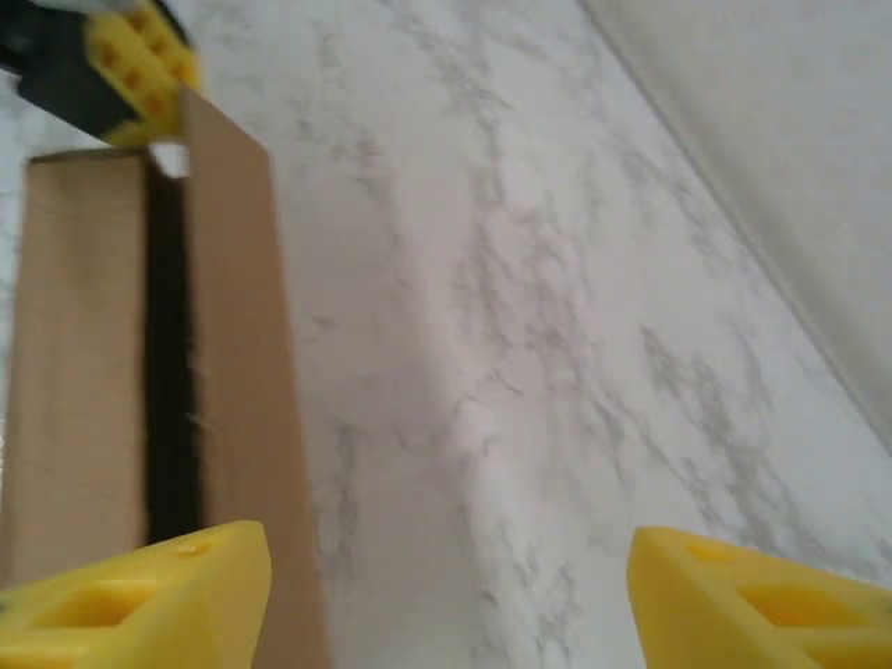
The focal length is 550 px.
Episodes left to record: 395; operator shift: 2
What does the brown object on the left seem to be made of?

It seems to be made of cardboard.

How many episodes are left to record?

395 episodes

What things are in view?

Yellow gripper fingers, a brown box, a black and yellow object, a marbled surface

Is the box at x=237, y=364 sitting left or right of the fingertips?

left

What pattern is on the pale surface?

Grey marble-like veins

